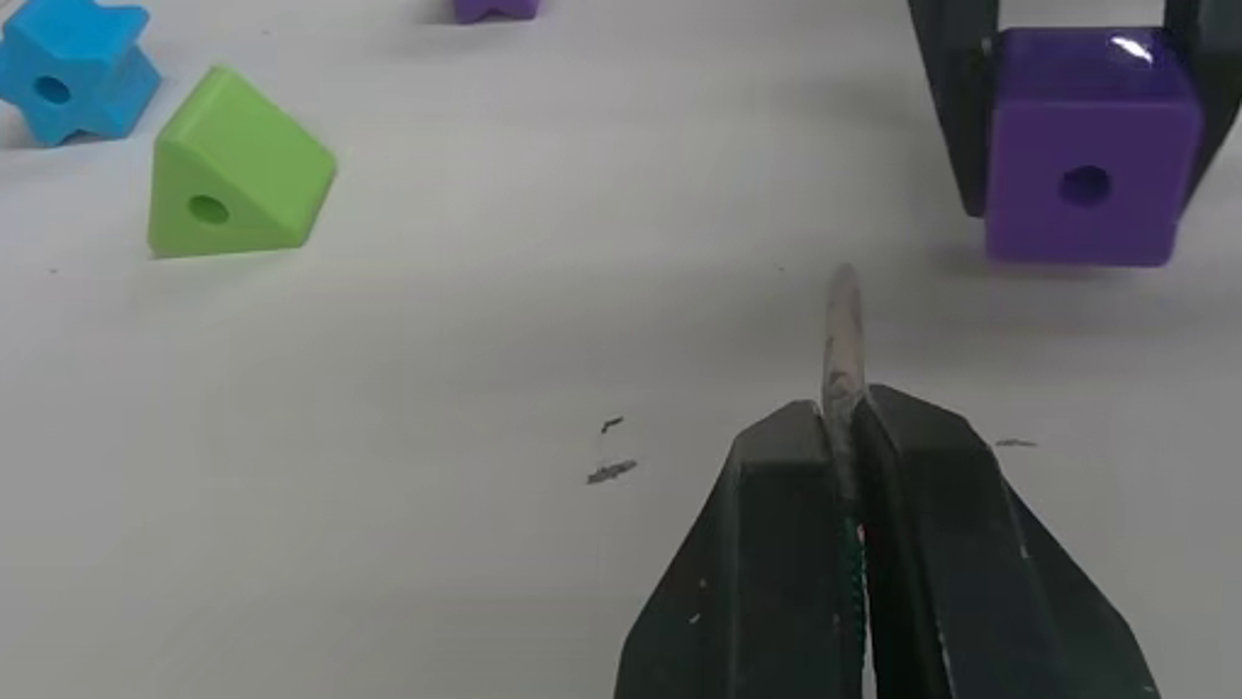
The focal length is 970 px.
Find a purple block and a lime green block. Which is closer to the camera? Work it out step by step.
Purple block: at (1099, 120), depth ≈ 14.1 cm
Lime green block: at (244, 181), depth ≈ 19.6 cm
Comparison: 14.1 < 19.6
Closer to the camera: purple block
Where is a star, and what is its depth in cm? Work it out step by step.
Pixel: (69, 62)
Edges: (29, 131), (116, 8)
Size in the image = √((116 − 29)² + (131 − 8)²) = 151 px
Actual size ≈ 3.8 cm
Distance from the camera = focal length × actual size ÷ size in the image = 970 × 3.8 ÷ 151 = 24.4 cm
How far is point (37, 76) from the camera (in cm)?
23.0
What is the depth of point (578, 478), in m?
0.152
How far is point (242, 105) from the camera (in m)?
0.203
